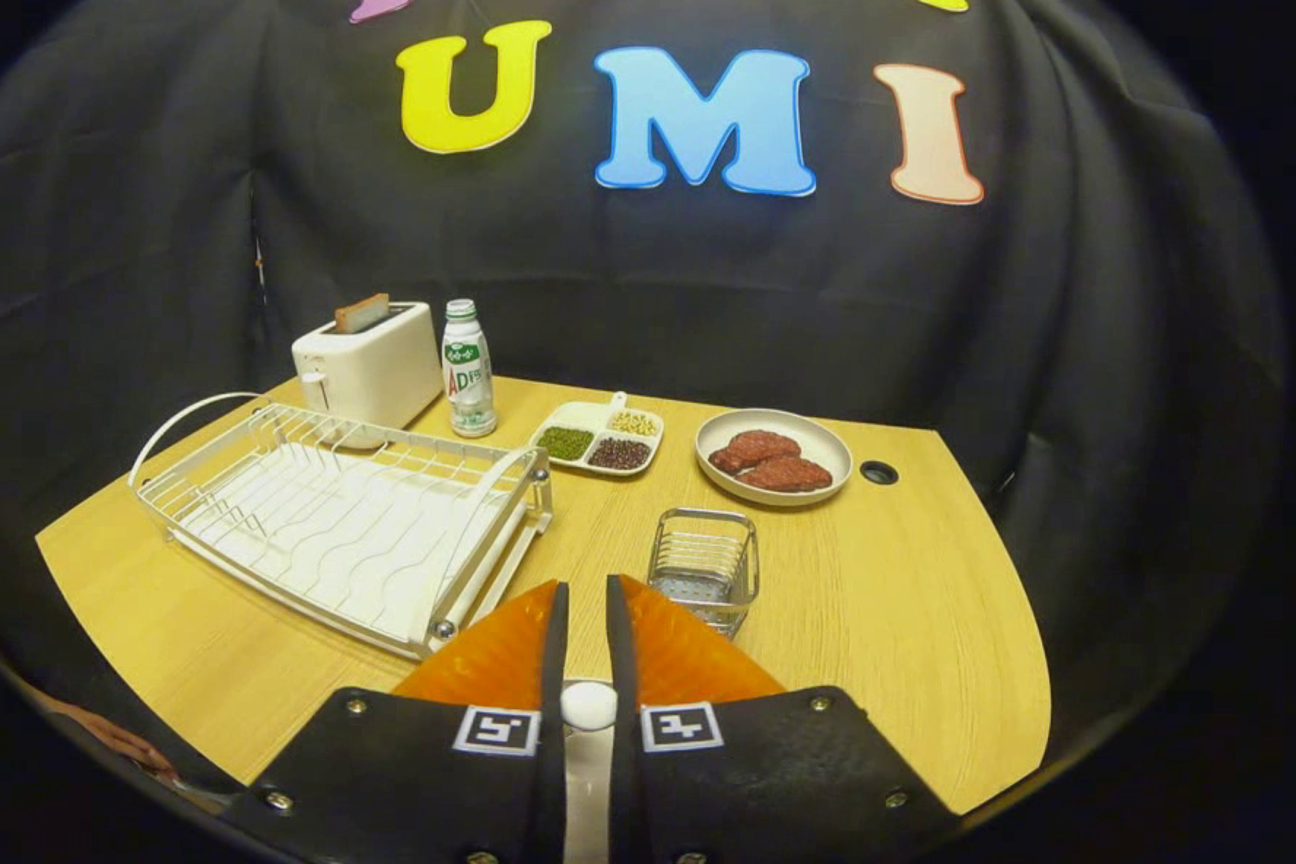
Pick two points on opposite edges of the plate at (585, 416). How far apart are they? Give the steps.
Actual span ≈ 15.8 cm
Edges: (543, 421), (658, 442)
Apparent span = √((658 - 543)² + (442 - 421)²) = 117 px
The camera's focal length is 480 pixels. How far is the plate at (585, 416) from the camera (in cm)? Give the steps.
Distance from the camera = focal length · actual span / apparent span = 480 · 15.8 / 117 = 64.8 cm
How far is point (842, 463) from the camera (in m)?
0.528
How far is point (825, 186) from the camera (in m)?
0.606
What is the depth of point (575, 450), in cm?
57.7
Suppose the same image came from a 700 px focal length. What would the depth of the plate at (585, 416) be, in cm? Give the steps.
Distance from the camera = focal length · actual span / apparent span = 700 · 15.8 / 117 = 94.5 cm
